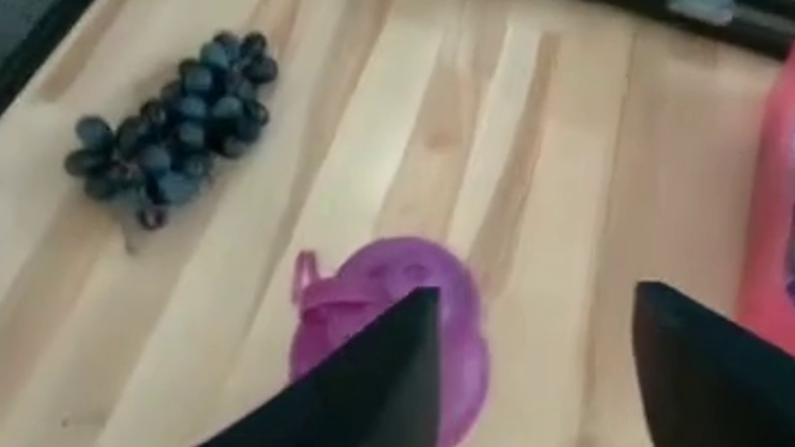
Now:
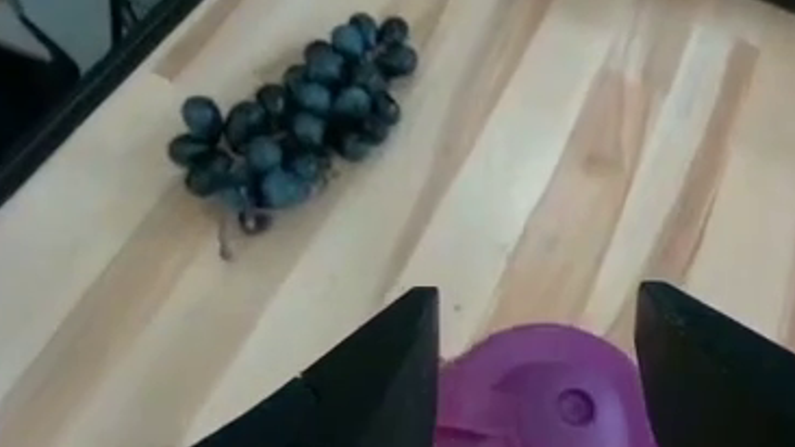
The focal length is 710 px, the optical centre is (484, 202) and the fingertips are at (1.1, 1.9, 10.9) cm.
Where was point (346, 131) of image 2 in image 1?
[224, 134]
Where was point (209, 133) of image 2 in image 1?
[103, 147]
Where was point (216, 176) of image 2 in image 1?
[113, 183]
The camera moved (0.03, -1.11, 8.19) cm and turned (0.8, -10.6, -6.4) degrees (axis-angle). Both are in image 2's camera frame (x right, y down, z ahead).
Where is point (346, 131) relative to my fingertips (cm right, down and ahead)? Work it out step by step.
In image 1: (224, 134)
Lens distortion: small
With the camera's turn undone = (224, 134) rotated by (-0.8, 10.6, 6.4) degrees = (373, 127)
Disparity in x = 373 − 346 = 27 px
Pixels from centre = 373 − 484 = -111 px
Depth = (focal length × move right − pixels from centre × move ahead) ÷ disparity = (710 × 0.03 − (-111) × 8.19) ÷ 27 = (21.3 − (-909.09)) ÷ 27 = 930.39 ÷ 27 = 34.5 cm
Right of the camera = (x − centre x) × depth ÷ focal length = (346 − 484) × 34.5 ÷ 710 = -6.7 cm
Down from the camera = (y − centre y) × depth ÷ focal length = (131 − 202) × 34.5 ÷ 710 = -3.5 cm
Offset = (right, down, depth) − fingertips = (-6.7, -3.5, 34.5) − (1.1, 1.9, 10.9) = (-7.8, -5.4, 23.6) cm
Is that point where the fingertips would close? no
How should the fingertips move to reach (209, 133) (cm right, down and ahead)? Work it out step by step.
In image 1: (103, 147)
Lens distortion: small
With the camera's turn undone = (103, 147) rotated by (-0.8, 10.6, 6.4) degrees = (266, 129)
Disparity in x = 266 − 209 = 57 px
Pixels from centre = 266 − 484 = -218 px
Depth = (focal length × move right − pixels from centre × move ahead) ÷ disparity = (710 × 0.03 − (-218) × 8.19) ÷ 57 = (21.3 − (-1785.42)) ÷ 57 = 1806.72 ÷ 57 = 31.7 cm
Right of the camera = (x − centre x) × depth ÷ focal length = (209 − 484) × 31.7 ÷ 710 = -12.3 cm
Down from the camera = (y − centre y) × depth ÷ focal length = (133 − 202) × 31.7 ÷ 710 = -3.1 cm
Offset = (right, down, depth) − fingertips = (-12.3, -3.1, 31.7) − (1.1, 1.9, 10.9) = (-13.4, -5.0, 20.8) cm
Is that point where the fingertips would close? no
